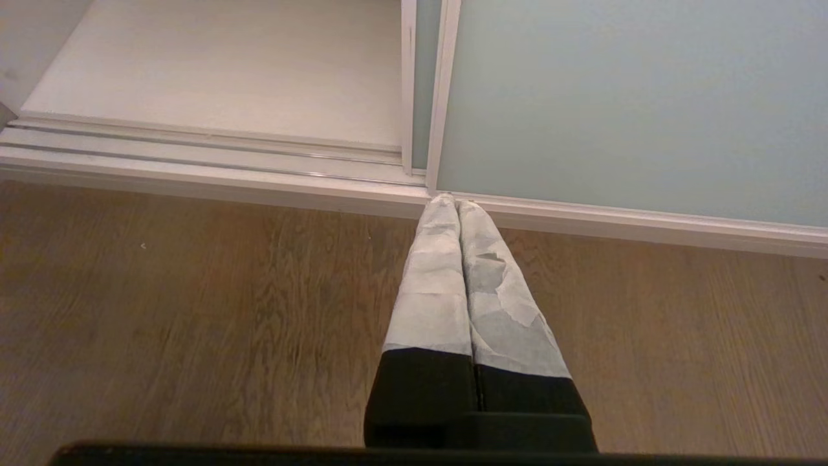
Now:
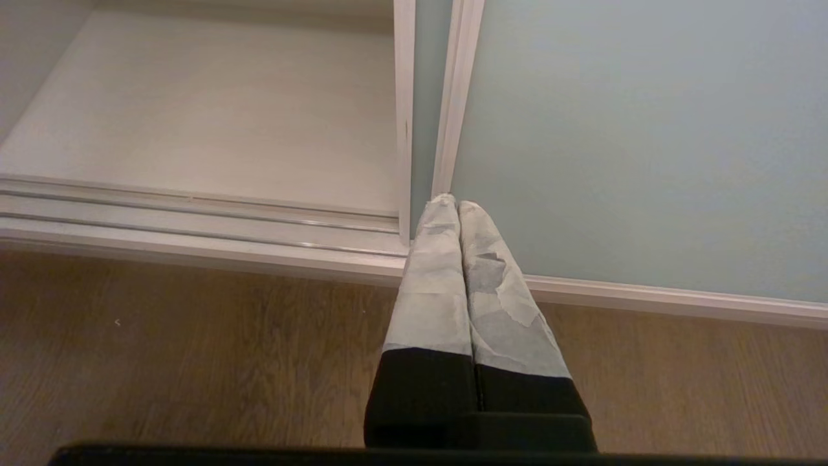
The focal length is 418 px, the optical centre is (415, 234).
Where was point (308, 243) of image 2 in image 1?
[317, 173]
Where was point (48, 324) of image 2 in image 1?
[79, 248]
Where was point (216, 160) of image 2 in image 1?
[231, 100]
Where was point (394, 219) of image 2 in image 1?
[398, 153]
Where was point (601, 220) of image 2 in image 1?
[581, 128]
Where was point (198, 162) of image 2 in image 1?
[215, 103]
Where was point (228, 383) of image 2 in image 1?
[245, 298]
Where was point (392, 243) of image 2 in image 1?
[396, 173]
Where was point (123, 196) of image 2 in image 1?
[147, 132]
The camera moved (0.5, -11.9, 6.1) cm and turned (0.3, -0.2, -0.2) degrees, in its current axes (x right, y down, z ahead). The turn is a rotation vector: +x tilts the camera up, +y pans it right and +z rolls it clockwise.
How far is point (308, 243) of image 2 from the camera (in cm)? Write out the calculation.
Same point in image 1: (317, 173)
Lens distortion: small
Without the rotation = (317, 173) rotated by (-0.3, 0.2, 0.2) degrees = (319, 175)
Disparity in y = 175 - 243 = -68 px
Pixels from centre = 175 - 234 = -59 px
Depth = (focal length * move down - pixels from centre * move ahead) / disparity = (418 * (-11.9) - (-59) * 6.1) / (-68) = (-4974.2 - (-359.9)) / (-68) = -4614.3 / (-68) = 67.9 cm
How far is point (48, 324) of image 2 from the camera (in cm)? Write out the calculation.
Same point in image 1: (79, 248)
Lens distortion: small
Without the rotation = (79, 248) rotated by (-0.3, 0.2, 0.2) degrees = (81, 249)
Disparity in y = 249 - 324 = -75 px
Pixels from centre = 249 - 234 = 15 px
Depth = (focal length * move down - pixels from centre * move ahead) / disparity = (418 * (-11.9) - 15 * 6.1) / (-75) = (-4974.2 - 91.5) / (-75) = -5065.7 / (-75) = 67.5 cm
